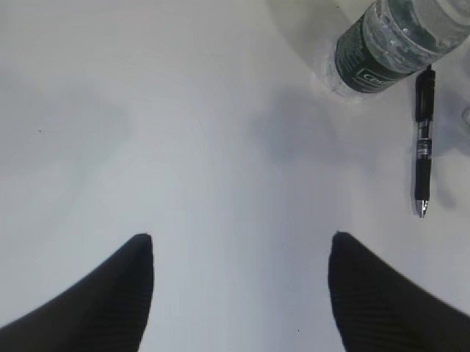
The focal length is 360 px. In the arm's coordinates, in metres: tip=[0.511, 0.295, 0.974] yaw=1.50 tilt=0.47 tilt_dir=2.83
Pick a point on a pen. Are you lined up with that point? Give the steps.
Pen: pixel (427, 80)
Going straight down, the gripper lands at: (211, 219)
Offset right in the image ~ 0.200 m
Offset up in the image ~ 0.130 m
Image right, in the arm's axes = (cos(yaw), sin(yaw)) = (cos(1.50), sin(1.50)) = (0.071, 0.997)
Image up, in the arm's axes = (-sin(yaw), cos(yaw)) = (-0.997, 0.071)
Move = offset right * image right + offset up * image up = 0.200 * (0.071, 0.997) + 0.130 * (-0.997, 0.071) = (-0.115, 0.209) m
New position = tip + move = (0.511, 0.295) + (-0.115, 0.209) = (0.396, 0.504) m
Distance to move = sqrt((-0.115)**2 + 0.209**2) = 0.239 m
Lined up (within 0.02 m)? 0.239 >= 0.02, so no
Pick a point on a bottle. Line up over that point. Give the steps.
Bottle: pixel (400, 37)
Going straight down, the gripper lands at: (211, 219)
Offset right in the image ~ 0.114 m
Offset up in the image ~ 0.123 m
Image right, in the arm's axes = (cos(yaw), sin(yaw)) = (cos(1.50), sin(1.50)) = (0.071, 0.997)
Image up, in the arm's axes = (-sin(yaw), cos(yaw)) = (-0.997, 0.071)
Move = offset right * image right + offset up * image up = 0.114 * (0.071, 0.997) + 0.123 * (-0.997, 0.071) = (-0.115, 0.122) m
New position = tip + move = (0.511, 0.295) + (-0.115, 0.122) = (0.396, 0.417) m
Distance to move = sqrt((-0.115)**2 + 0.122**2) = 0.168 m
Lined up before moving (within 0.02 m)? 0.168 >= 0.02, so no
